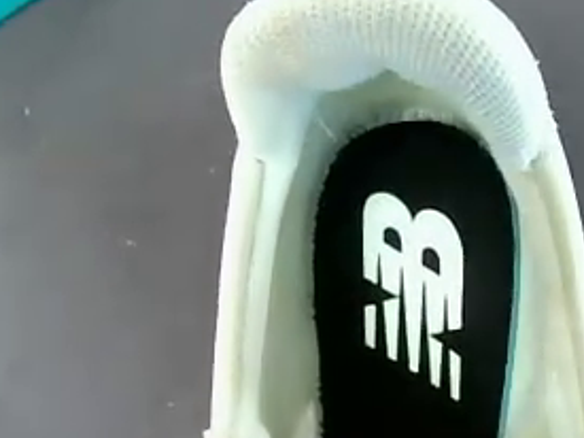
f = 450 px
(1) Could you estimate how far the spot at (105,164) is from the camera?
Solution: 21.1 cm
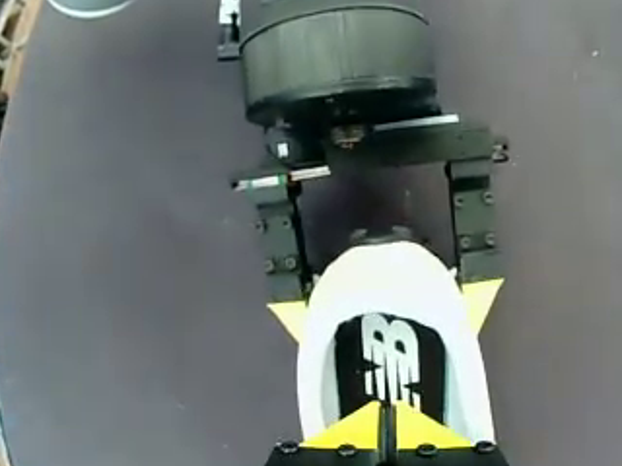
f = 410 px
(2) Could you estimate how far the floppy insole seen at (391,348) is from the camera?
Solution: 20.2 cm
